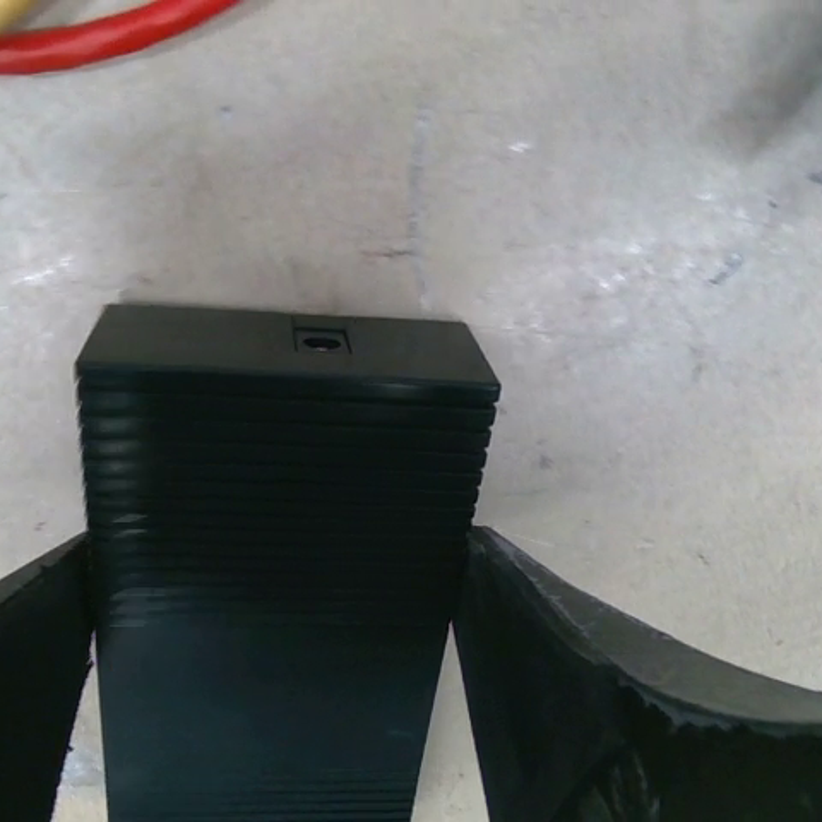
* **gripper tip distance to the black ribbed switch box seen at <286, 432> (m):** 0.037
